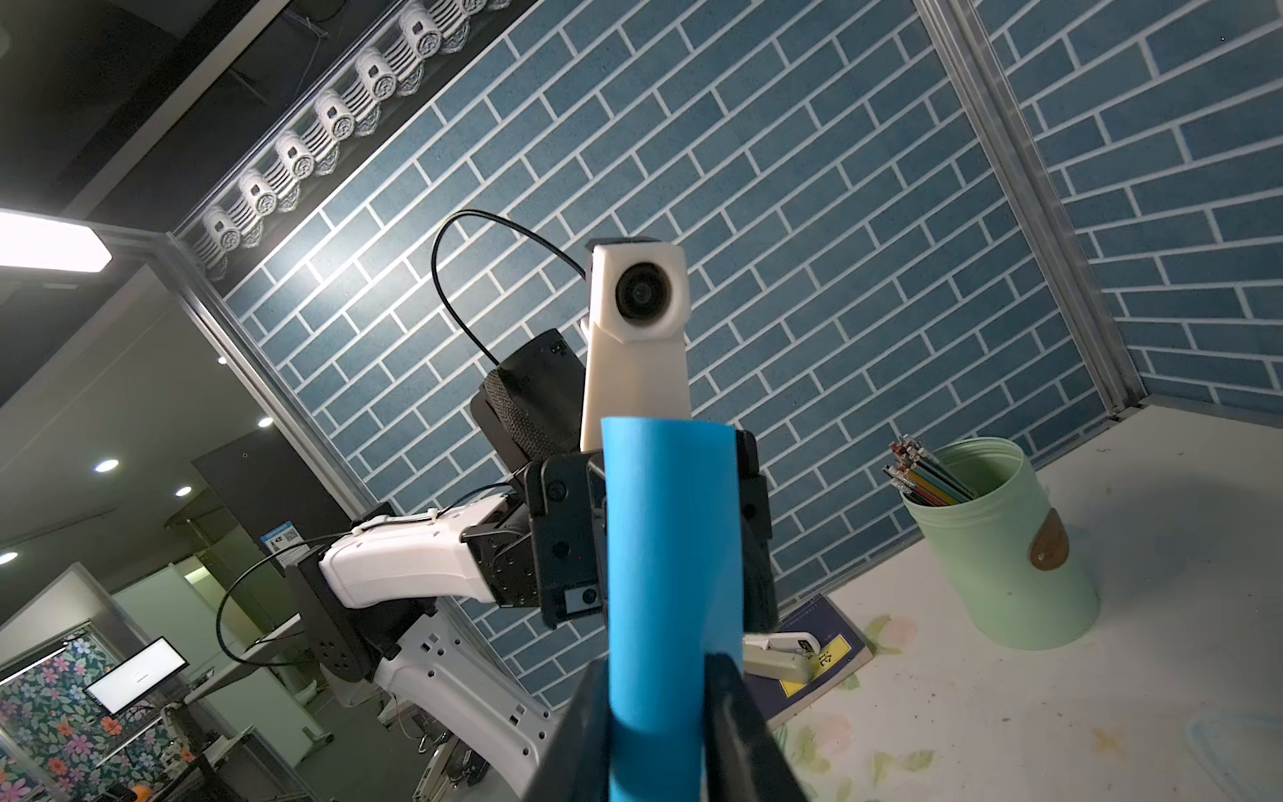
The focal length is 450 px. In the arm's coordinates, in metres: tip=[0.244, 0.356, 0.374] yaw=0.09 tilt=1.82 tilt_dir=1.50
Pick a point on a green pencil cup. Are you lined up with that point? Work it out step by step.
Green pencil cup: pixel (1006, 549)
Going straight down, the gripper lands: below the image
Gap right in the image ≈ 0.204 m
Gap up in the image ≈ 0.282 m
Image right, in the arm's axes = (cos(yaw), sin(yaw)) = (cos(0.09), sin(0.09)) = (0.996, 0.090)
Image up, in the arm's axes = (-sin(yaw), cos(yaw)) = (-0.090, 0.996)
Move = gap right · image right + gap up · image up = 0.204 · (0.996, 0.090) + 0.282 · (-0.090, 0.996) = (0.178, 0.299) m
New position = tip + move = (0.244, 0.356) + (0.178, 0.299) = (0.422, 0.655) m
Distance to move = √(0.178² + 0.299²) = 0.348 m
Lined up (within 0.02 m)? 0.348 ≥ 0.02, so no
